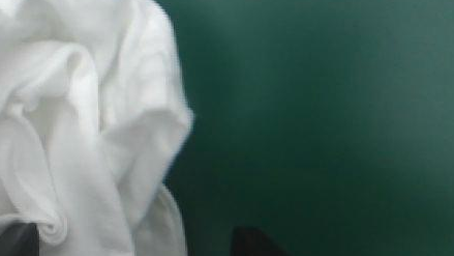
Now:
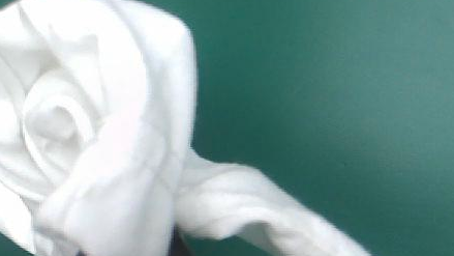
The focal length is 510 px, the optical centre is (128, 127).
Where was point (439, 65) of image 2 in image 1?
out of view
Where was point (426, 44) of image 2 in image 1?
out of view
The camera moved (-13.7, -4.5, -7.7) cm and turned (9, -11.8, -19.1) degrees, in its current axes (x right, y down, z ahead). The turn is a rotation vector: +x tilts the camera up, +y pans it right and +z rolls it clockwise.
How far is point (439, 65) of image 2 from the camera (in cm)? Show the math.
In image 1: out of view, so can't triangulate
Depth ~ 25.3 cm
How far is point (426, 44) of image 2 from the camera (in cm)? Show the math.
In image 1: out of view, so can't triangulate
Depth ~ 25.7 cm
